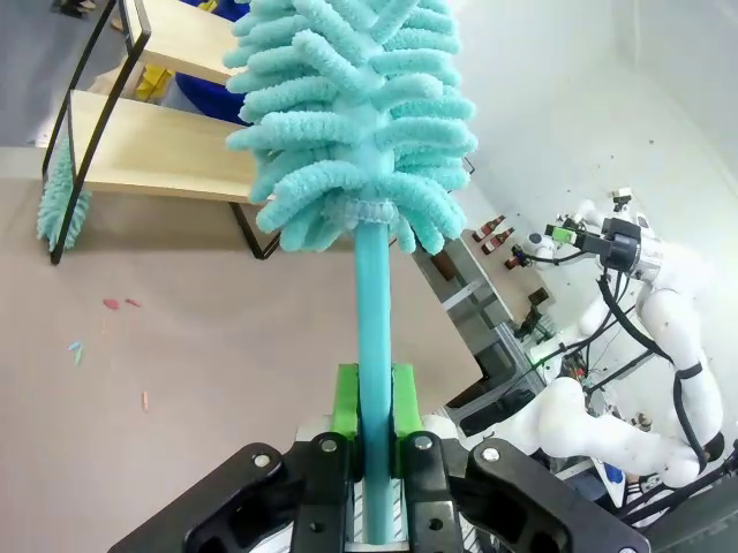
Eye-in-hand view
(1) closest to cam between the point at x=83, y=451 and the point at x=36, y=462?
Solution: point at x=36, y=462
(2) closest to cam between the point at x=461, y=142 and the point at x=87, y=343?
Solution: point at x=461, y=142
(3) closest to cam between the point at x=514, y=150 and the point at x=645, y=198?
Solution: point at x=645, y=198
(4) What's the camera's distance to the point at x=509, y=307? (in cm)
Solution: 203.0
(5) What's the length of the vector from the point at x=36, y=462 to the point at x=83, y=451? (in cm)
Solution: 6.5
